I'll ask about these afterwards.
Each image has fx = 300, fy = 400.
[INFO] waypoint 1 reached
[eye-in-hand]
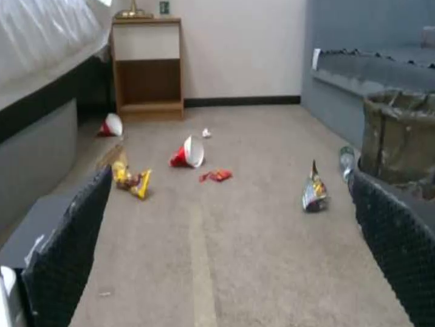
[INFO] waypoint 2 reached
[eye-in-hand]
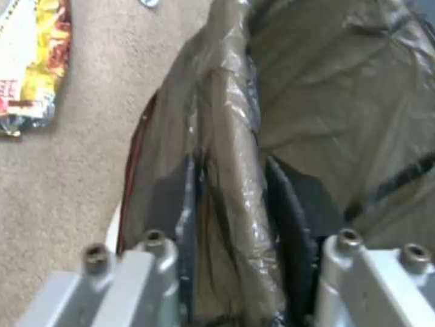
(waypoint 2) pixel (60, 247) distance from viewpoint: 259 millimetres
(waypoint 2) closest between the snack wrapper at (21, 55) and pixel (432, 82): pixel (432, 82)
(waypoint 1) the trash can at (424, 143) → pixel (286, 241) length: 315 millimetres
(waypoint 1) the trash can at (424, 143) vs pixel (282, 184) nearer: the trash can at (424, 143)
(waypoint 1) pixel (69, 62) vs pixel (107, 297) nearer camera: pixel (107, 297)
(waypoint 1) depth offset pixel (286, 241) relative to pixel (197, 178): -302 millimetres
